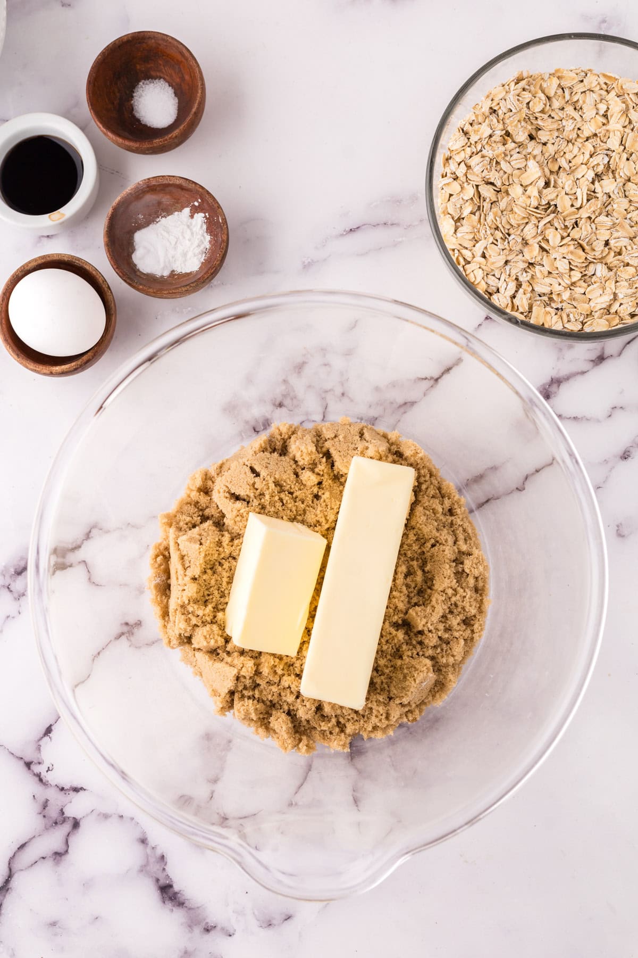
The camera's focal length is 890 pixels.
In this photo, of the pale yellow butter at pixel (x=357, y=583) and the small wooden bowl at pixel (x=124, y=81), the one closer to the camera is the pale yellow butter.
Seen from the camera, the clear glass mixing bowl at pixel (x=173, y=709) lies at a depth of 444mm.
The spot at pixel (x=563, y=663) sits 435mm from the camera.
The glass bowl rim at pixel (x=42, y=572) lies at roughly 439mm from the camera.
